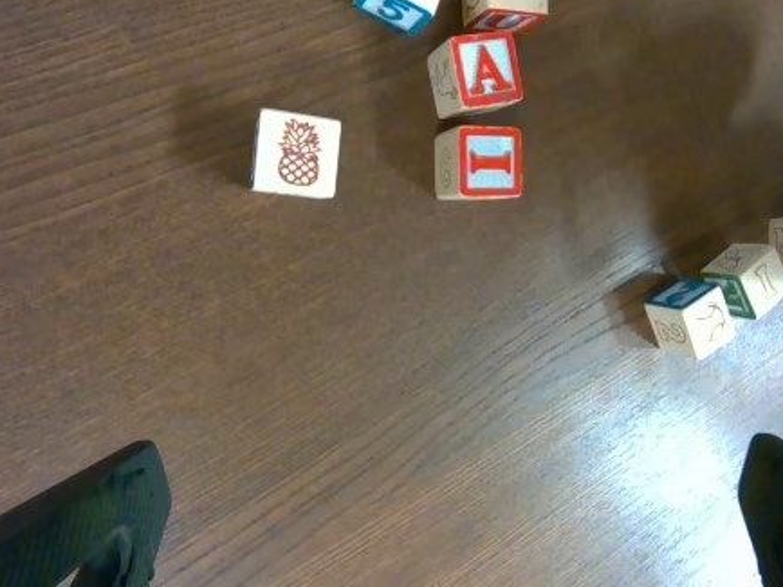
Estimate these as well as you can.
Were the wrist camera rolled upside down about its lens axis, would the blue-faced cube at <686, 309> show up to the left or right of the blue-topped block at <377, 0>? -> left
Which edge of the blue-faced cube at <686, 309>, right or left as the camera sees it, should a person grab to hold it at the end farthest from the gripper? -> right
